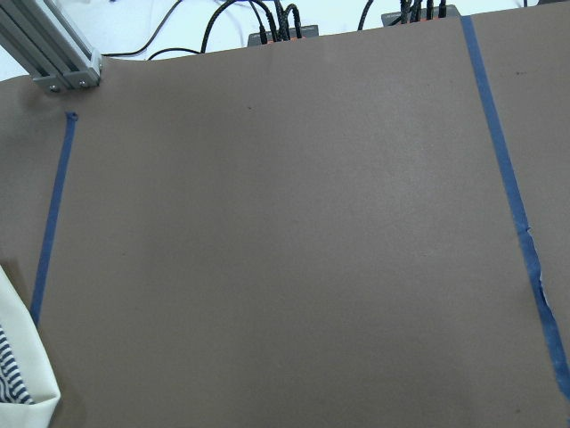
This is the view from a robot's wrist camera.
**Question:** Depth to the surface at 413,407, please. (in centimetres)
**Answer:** 28 cm

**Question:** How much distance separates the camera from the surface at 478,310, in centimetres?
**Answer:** 30 cm

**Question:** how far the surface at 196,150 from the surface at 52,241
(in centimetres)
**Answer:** 15 cm

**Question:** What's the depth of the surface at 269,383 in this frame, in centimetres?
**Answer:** 30 cm

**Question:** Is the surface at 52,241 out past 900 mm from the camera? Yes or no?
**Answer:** no

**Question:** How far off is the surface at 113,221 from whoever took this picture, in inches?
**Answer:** 15 in

